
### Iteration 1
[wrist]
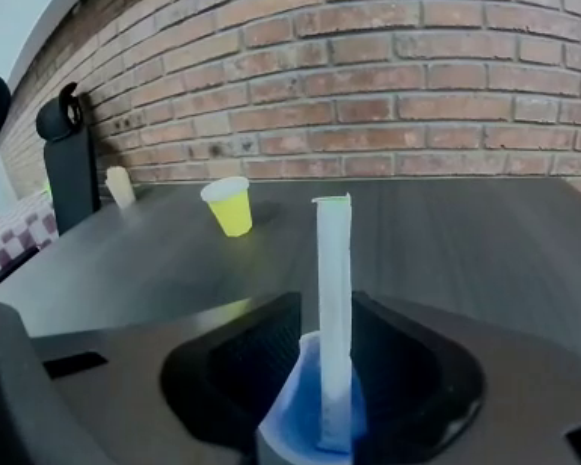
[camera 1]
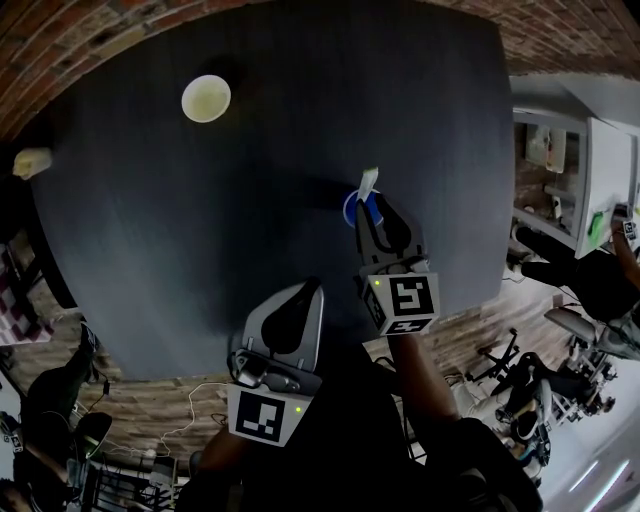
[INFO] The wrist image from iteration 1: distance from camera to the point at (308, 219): 14.6 inches.
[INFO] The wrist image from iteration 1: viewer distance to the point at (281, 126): 17.1 inches.

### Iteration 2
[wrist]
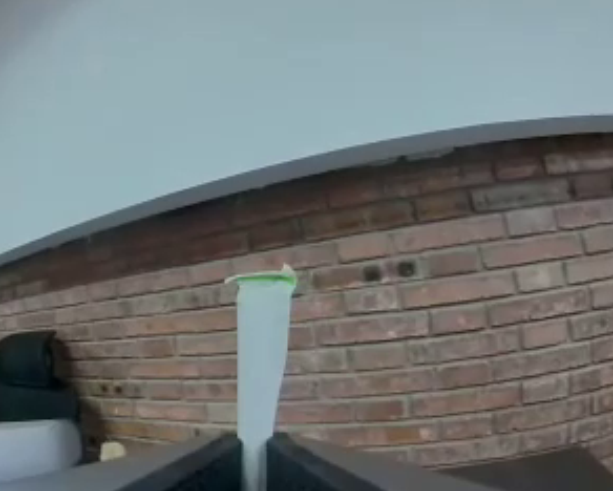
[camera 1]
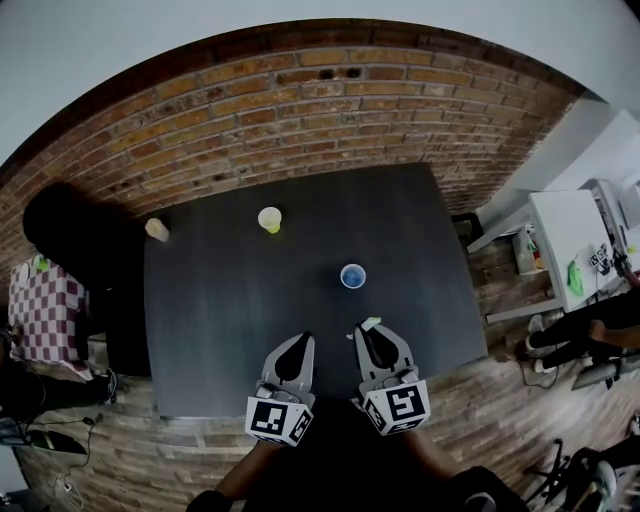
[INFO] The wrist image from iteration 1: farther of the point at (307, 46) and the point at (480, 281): The point at (307, 46).
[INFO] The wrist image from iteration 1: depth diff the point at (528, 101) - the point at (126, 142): -15.4 inches.
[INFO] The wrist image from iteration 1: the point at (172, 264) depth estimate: 13.6 inches.
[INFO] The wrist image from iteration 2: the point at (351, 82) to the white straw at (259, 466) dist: 23.9 inches.
